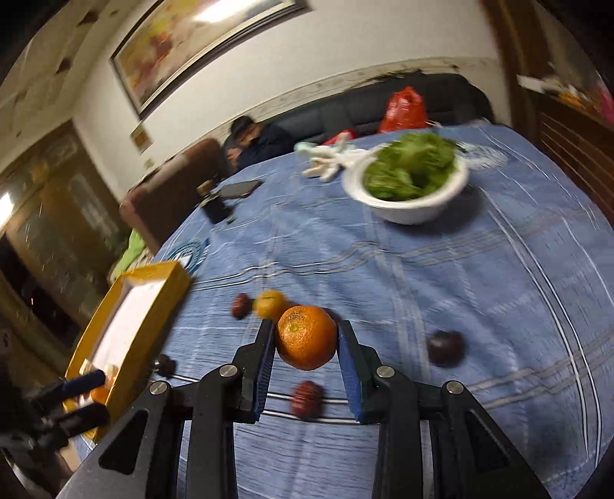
Given the point at (x=484, y=271) and the orange mandarin at pixel (x=306, y=337), return the one closer to the camera. Format: JSON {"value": "orange mandarin at pixel (x=306, y=337)"}
Between the orange mandarin at pixel (x=306, y=337) and the point at (x=158, y=406), what's the distance in cm? Format: JSON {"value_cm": 7.0}
Tell me: the point at (x=133, y=352) or the point at (x=272, y=139), which is nearer the camera? Format: JSON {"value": "point at (x=133, y=352)"}
